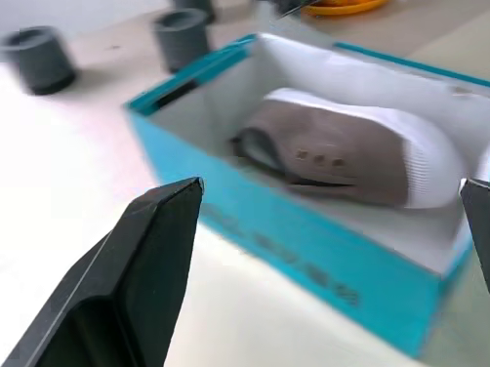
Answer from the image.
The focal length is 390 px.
Considering only width, is the shoe too wide to pass between fingers opened to 3.8 centimetres? Answer in JSON.
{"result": true}
Image-space vertical direction needed to move the shoebox onto the shoe: up or down? Answer in JSON.
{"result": "up"}
Which way does the shoe need to move relative to the camera to reach the shoebox, farther or closer? Answer in JSON.
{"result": "closer"}
